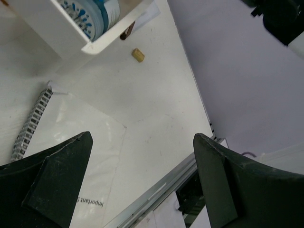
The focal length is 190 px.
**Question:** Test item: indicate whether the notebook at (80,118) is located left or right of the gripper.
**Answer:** left

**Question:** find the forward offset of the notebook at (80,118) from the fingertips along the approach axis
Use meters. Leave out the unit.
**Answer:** 0.125

